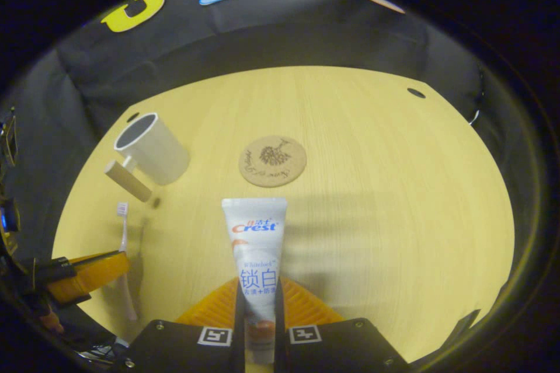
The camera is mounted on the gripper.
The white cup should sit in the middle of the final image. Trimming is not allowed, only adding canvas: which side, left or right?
left
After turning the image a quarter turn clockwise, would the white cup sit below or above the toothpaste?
above
